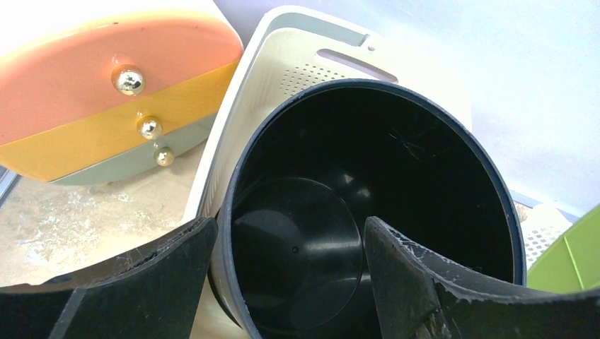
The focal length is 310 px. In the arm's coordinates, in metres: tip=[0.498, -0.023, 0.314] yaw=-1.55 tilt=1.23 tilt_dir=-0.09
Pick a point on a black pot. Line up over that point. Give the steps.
Black pot: at (396, 162)
Where the gripper would land: (233, 265)
Offset right in the picture ≈ 0.143 m
Offset up in the picture ≈ 0.095 m
Picture right, in the arm's axes = (cos(yaw), sin(yaw)) = (cos(-1.55), sin(-1.55)) = (0.021, -1.000)
Picture up, in the arm's axes = (-sin(yaw), cos(yaw)) = (1.000, 0.021)
Move = offset right * picture right + offset up * picture up = 0.143 * (0.021, -1.000) + 0.095 * (1.000, 0.021) = (0.098, -0.141) m
Goal = tip + move = (0.498, -0.023) + (0.098, -0.141) = (0.596, -0.164) m
Distance to move = sqrt(0.098^2 + (-0.141)^2) = 0.172 m
Lined up to begin with (within 0.02 m)? 0.172 >= 0.02, so no
